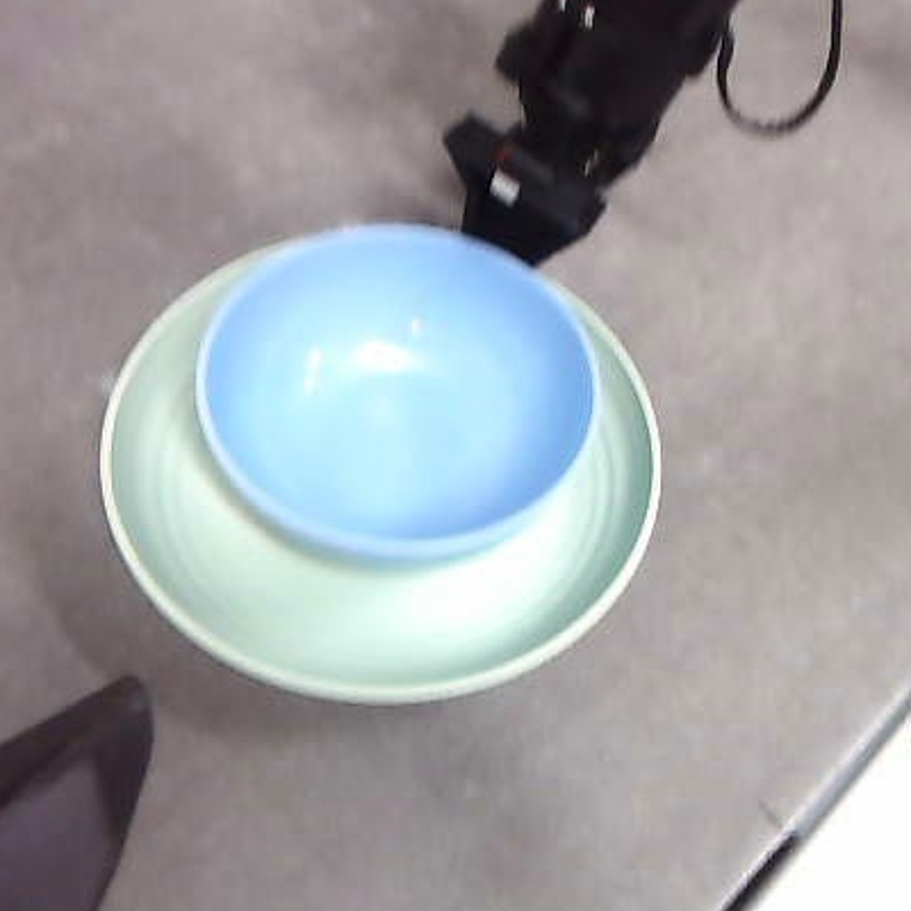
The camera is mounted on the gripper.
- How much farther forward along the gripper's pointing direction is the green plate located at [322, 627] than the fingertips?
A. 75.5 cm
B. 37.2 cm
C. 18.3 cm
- C. 18.3 cm
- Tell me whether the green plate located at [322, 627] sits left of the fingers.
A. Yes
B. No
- A. Yes
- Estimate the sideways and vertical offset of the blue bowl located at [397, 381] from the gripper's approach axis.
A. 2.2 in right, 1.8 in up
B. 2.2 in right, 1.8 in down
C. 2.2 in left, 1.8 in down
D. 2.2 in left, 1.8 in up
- C. 2.2 in left, 1.8 in down
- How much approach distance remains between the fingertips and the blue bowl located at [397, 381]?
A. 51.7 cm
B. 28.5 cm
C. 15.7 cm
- B. 28.5 cm
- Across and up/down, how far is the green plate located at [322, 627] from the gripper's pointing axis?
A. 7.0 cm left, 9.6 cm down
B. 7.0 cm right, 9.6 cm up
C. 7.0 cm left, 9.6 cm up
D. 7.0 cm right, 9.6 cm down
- A. 7.0 cm left, 9.6 cm down
